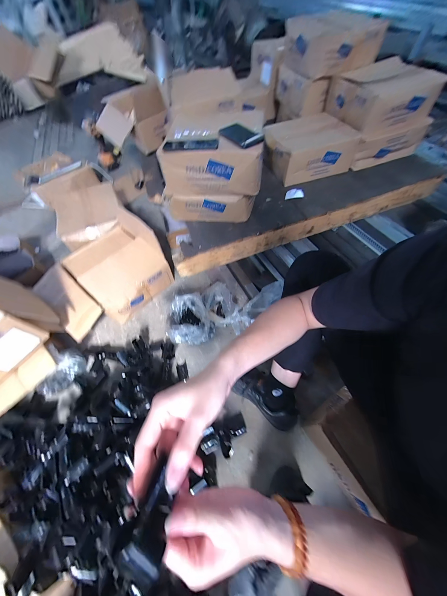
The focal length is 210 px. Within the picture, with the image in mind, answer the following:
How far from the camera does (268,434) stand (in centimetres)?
62.3

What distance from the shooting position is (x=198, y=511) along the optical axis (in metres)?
0.203

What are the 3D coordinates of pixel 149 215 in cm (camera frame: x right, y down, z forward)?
(-38.6, -43.1, 111.4)

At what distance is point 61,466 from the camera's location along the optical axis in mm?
447

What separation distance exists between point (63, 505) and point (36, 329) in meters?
0.424

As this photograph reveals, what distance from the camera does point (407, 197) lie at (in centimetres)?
102.1

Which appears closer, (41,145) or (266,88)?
(266,88)

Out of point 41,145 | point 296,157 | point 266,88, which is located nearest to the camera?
point 296,157

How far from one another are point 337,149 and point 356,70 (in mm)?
510

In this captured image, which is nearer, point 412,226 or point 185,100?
point 185,100

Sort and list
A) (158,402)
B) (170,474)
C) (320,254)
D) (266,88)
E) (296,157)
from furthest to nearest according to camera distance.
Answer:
(266,88) > (296,157) > (320,254) > (158,402) > (170,474)

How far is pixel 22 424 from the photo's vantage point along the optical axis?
25.24 inches

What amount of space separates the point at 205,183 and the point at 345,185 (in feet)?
2.142

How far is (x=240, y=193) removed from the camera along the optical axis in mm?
715

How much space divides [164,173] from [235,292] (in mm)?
481

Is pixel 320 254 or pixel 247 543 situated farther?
pixel 320 254

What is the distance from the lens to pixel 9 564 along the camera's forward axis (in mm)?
383

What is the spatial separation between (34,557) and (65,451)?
0.491 ft

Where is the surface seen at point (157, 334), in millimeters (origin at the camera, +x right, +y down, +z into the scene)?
(-243, 134, 785)

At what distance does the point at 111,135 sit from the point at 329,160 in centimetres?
116.2

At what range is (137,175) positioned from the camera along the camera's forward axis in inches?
48.99

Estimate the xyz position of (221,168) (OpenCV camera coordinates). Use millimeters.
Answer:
(-5, -396, 655)

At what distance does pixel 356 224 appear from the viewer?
3.229 ft
